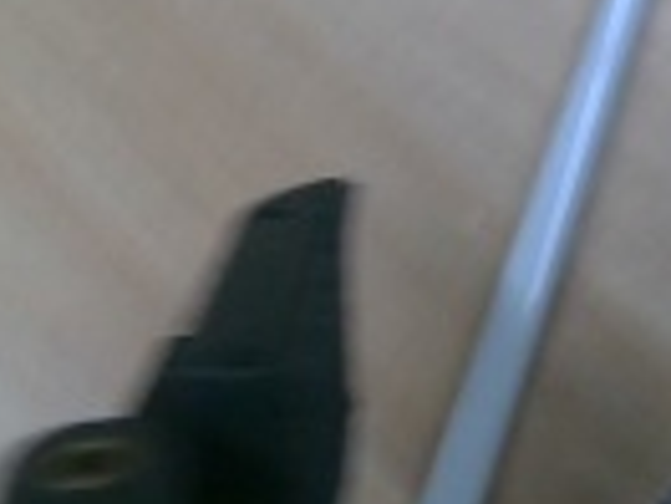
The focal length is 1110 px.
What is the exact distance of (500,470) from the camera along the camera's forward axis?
119 millimetres

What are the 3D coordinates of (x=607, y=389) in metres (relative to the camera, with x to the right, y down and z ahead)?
(0.030, 0.015, 0.120)

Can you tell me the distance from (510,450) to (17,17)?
3.14 inches

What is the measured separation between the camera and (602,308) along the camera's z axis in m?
0.122

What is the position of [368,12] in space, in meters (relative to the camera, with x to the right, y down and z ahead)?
(0.004, -0.029, 0.134)

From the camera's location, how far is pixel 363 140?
130mm

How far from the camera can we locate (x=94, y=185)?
0.438 feet

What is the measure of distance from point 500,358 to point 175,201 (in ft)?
0.138

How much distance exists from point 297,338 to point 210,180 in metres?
0.058

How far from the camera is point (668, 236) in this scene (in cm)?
12.2

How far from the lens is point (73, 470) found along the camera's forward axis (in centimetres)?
6.9

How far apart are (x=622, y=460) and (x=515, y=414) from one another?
0.041ft

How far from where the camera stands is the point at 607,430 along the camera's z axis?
4.66 inches

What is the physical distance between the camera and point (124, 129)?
13.5 cm

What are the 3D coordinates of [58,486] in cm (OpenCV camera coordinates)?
(-1.6, 1.4, 6.8)

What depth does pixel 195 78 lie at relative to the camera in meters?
0.135
